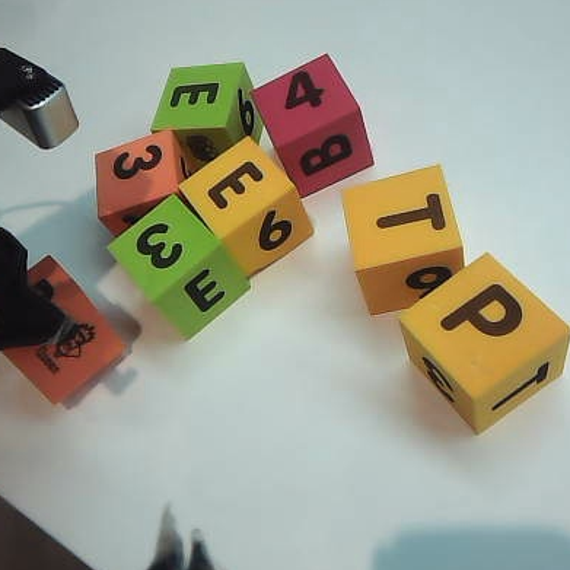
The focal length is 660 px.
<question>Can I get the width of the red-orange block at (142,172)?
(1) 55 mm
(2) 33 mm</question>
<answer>1</answer>
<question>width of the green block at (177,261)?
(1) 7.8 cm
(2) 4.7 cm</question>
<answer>2</answer>
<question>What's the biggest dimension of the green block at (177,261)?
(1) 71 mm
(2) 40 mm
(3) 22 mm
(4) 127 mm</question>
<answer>1</answer>
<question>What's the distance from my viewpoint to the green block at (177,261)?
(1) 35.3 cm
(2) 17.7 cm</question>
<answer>1</answer>
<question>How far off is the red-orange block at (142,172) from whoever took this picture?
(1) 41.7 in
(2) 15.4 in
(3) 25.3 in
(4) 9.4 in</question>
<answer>2</answer>
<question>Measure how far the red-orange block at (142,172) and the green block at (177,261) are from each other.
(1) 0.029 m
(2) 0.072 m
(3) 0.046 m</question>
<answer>2</answer>
